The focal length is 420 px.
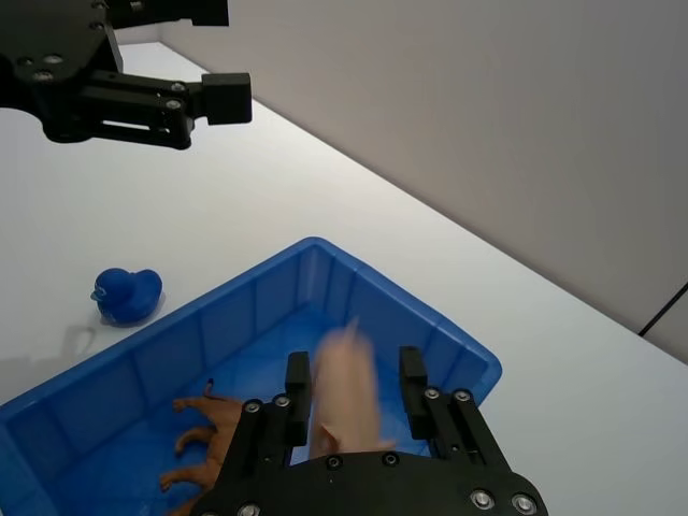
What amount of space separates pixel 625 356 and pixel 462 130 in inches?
11.20

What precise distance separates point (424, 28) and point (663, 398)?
17.15 inches

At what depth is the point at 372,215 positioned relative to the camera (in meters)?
0.507

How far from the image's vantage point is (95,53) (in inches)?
6.13

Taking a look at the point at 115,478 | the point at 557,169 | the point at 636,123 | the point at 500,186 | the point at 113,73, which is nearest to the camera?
the point at 113,73

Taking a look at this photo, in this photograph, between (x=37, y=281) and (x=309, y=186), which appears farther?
(x=309, y=186)

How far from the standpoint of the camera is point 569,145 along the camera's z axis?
0.410 m

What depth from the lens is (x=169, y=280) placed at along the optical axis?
396 millimetres

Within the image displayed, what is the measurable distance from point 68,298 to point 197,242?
12.5cm

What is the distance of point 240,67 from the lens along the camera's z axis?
714mm

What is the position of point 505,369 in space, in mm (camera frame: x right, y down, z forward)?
(142, 96, 366)

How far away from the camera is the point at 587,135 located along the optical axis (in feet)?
1.297

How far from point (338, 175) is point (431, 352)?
0.317 metres

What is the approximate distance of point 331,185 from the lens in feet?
1.777

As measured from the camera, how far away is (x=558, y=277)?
1.531 feet

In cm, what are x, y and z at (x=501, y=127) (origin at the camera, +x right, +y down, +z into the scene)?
(17.1, -14.0, 45.1)

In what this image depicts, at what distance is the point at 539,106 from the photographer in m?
0.416

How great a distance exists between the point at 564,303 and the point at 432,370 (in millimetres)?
209

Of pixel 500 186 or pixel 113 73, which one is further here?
pixel 500 186

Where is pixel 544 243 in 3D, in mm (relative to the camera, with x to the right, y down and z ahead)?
(223, -17, 464)

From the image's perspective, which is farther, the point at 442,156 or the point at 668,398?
the point at 442,156

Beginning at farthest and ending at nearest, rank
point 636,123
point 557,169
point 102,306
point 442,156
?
point 442,156 > point 557,169 > point 636,123 > point 102,306

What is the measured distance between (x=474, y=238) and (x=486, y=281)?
0.237 feet
